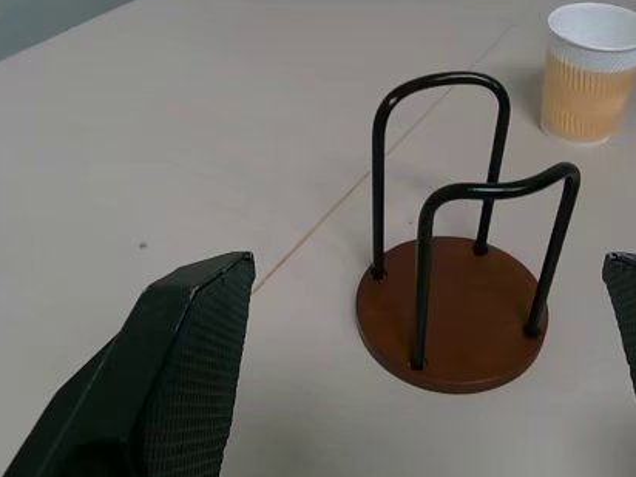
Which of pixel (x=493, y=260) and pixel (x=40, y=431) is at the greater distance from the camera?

pixel (x=493, y=260)

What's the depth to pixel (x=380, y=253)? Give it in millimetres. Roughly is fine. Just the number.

318

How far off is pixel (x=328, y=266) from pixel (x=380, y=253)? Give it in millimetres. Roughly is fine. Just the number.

41

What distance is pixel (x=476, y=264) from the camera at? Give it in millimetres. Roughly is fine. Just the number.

331

